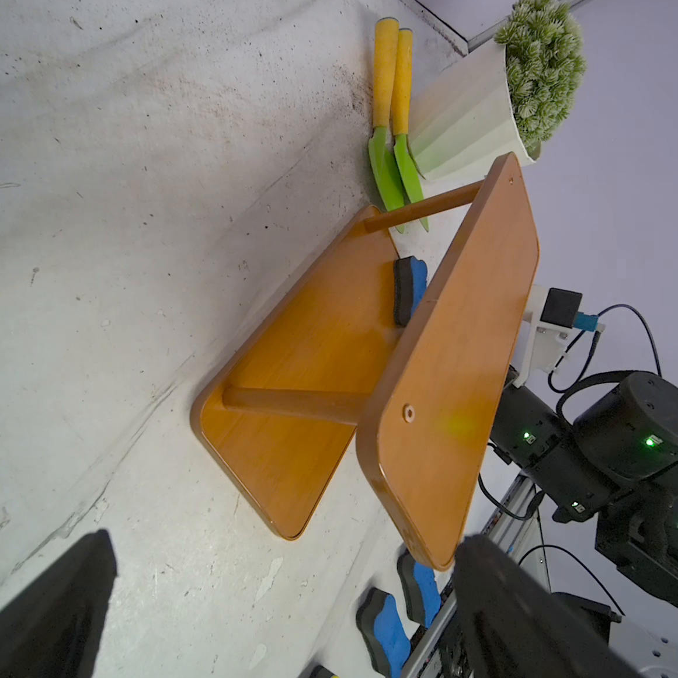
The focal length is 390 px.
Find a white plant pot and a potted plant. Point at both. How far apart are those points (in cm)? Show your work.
White plant pot: pixel (464, 125), depth ≈ 43.9 cm
Potted plant: pixel (495, 103), depth ≈ 41.0 cm
Difference across the image ≈ 2.1 cm
Depth difference = 43.9 - 41.0 = 2.9 cm
Distance = √(difference across the image² + depth difference²) = √(2.1² + 2.9²) = 3.6 cm
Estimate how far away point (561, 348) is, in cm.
35.3
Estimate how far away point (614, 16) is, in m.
0.567
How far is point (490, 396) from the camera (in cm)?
24.7
